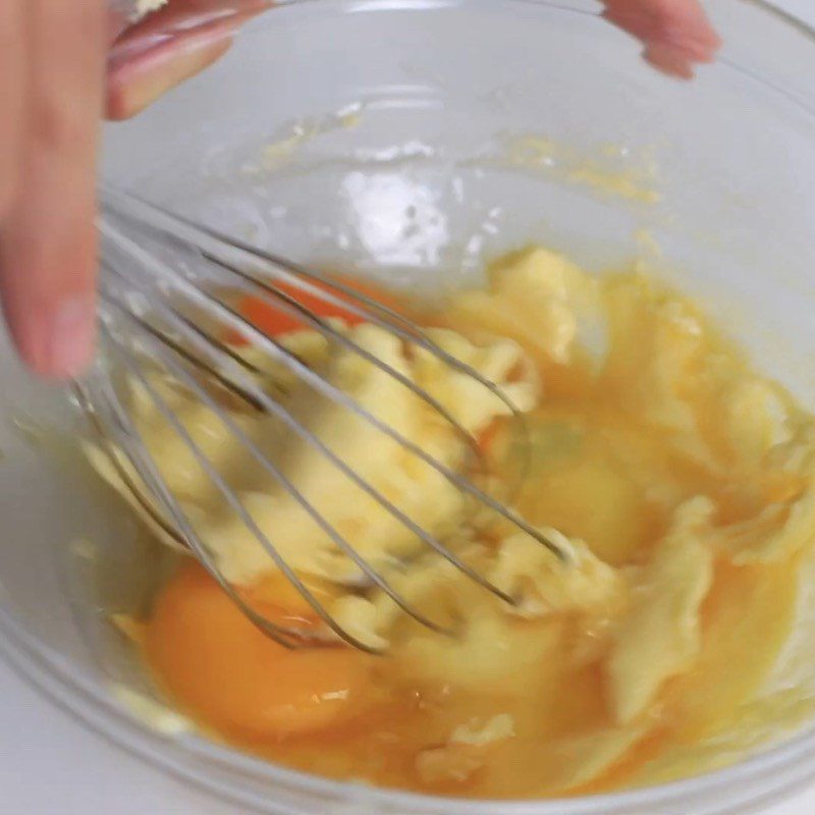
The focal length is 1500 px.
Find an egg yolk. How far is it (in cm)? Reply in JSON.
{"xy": [247, 666], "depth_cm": 27.8}
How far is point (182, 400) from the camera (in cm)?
30.0
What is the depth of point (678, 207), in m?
0.344
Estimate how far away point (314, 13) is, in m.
0.337
